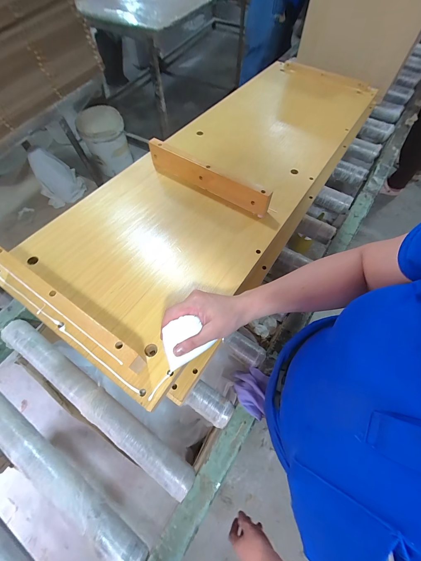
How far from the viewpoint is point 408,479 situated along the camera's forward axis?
14.8cm

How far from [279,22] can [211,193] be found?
48.52 inches

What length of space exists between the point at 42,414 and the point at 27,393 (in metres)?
0.141

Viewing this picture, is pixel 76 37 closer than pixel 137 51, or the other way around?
pixel 76 37

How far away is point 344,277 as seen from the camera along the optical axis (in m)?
0.335

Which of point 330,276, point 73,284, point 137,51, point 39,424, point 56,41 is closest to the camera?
point 330,276

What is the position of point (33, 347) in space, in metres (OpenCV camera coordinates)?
(-0.444, 0.168, 0.600)

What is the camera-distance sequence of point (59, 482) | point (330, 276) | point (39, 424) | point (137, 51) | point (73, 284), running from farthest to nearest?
1. point (137, 51)
2. point (39, 424)
3. point (59, 482)
4. point (73, 284)
5. point (330, 276)

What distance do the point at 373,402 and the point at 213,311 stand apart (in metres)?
0.189

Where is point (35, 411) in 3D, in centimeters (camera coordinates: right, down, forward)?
(-89.8, 67.0, 122.5)

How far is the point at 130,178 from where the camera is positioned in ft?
1.829

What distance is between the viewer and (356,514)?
15.5 centimetres

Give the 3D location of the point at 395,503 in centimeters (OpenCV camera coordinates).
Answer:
(11.2, 13.5, 14.4)

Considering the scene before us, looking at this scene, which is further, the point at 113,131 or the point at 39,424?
the point at 113,131

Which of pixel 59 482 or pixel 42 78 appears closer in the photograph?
pixel 59 482

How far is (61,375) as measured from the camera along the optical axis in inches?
22.58

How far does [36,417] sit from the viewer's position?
121.0cm

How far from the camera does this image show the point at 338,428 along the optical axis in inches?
7.93

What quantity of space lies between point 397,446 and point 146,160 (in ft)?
2.087

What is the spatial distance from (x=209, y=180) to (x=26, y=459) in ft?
2.317

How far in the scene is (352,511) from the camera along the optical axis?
6.18 inches

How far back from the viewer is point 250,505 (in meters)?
0.991

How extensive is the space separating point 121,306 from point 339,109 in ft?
3.184
